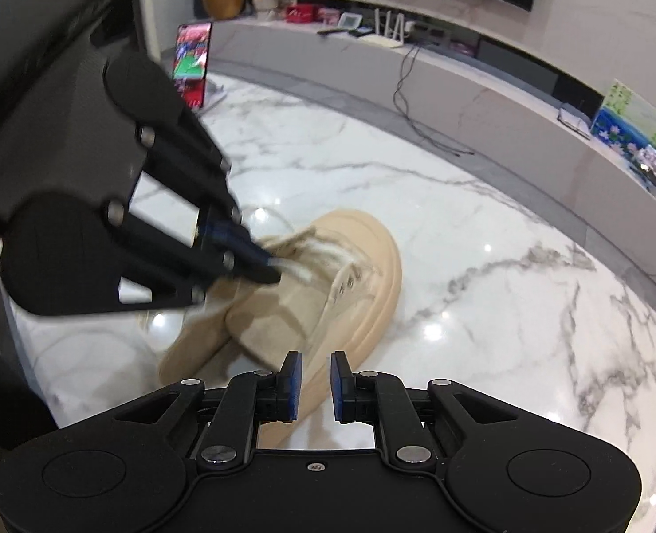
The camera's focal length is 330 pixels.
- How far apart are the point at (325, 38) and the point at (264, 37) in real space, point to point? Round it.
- 46 centimetres.
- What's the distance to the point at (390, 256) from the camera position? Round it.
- 27 centimetres.
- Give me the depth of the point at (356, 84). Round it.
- 146 centimetres.
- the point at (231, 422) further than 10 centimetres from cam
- No.
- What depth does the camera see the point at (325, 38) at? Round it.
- 138 centimetres.
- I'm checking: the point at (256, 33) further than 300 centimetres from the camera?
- No.
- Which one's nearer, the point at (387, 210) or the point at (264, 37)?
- The point at (387, 210).
